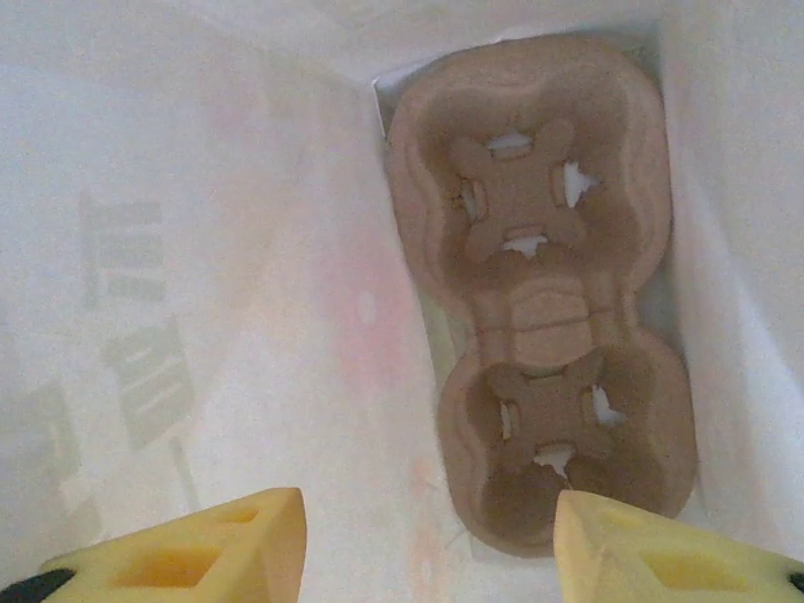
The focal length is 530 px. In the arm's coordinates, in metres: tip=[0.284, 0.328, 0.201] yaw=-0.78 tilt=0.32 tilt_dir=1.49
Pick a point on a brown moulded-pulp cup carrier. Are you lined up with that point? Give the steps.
Brown moulded-pulp cup carrier: at (548, 352)
Going straight down, the gripper lands at: (496, 335)
Offset right in the picture ≈ 0.021 m
Offset up in the picture ≈ -0.006 m
Picture right, in the arm's axes = (cos(yaw), sin(yaw)) = (cos(-0.78), sin(-0.78)) = (0.711, -0.703)
Picture up, in the arm's axes = (-sin(yaw), cos(yaw)) = (0.703, 0.711)
Move = offset right × picture right + offset up × picture up = 0.021 × (0.711, -0.703) + (-0.006) × (0.703, 0.711) = (0.011, -0.019) m
Goal = tip + move = (0.284, 0.328) + (0.011, -0.019) = (0.295, 0.309) m
Distance to move = √(0.011² + (-0.019)²) = 0.022 m
Lined up (within 0.02 m)? 0.022 ≥ 0.02, so no
